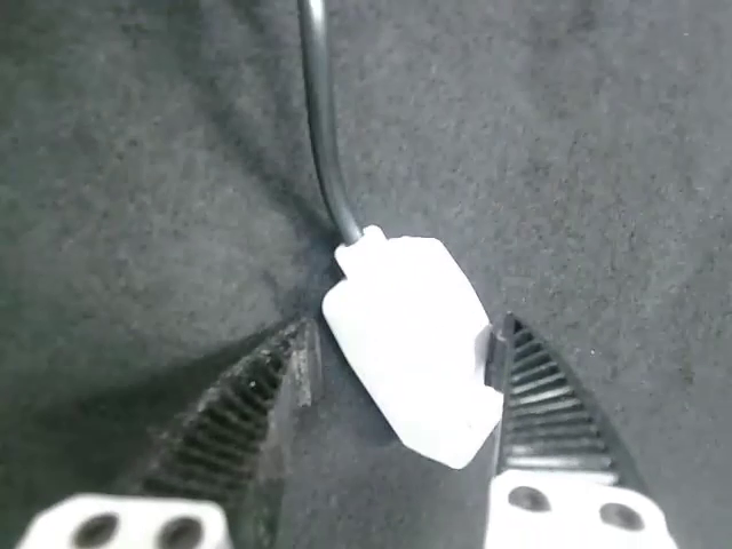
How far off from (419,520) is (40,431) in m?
0.103

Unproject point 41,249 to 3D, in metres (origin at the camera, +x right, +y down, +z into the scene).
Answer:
(-0.061, -0.003, 0.100)

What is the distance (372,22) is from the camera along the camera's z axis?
12.0 centimetres

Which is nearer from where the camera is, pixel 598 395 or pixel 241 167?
pixel 241 167

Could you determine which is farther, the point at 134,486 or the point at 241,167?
the point at 241,167

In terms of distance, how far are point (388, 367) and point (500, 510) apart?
5.0cm

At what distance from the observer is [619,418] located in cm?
18.4

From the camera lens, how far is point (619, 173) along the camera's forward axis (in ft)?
0.537

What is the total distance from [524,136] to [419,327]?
0.066 meters

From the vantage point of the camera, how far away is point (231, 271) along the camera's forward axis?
0.383ft

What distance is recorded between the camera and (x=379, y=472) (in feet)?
0.468

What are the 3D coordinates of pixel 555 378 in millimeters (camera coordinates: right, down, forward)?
(38, 22, 102)

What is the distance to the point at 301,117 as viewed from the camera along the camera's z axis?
11.7 centimetres

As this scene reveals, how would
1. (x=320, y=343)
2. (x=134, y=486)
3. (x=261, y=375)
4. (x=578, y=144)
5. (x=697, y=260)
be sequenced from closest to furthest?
(x=134, y=486), (x=261, y=375), (x=320, y=343), (x=578, y=144), (x=697, y=260)

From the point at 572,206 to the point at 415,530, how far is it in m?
0.107

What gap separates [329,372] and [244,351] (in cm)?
2.3

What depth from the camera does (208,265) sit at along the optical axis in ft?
0.375

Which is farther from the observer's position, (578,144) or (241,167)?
(578,144)

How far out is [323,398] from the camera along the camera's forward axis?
13.1 centimetres

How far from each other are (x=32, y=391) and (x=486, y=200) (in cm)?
11.6

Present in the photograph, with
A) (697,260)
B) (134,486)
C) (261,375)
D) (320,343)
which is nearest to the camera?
(134,486)

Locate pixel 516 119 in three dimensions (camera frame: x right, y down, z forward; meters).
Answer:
(0.043, -0.040, 0.143)

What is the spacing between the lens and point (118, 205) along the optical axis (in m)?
0.105
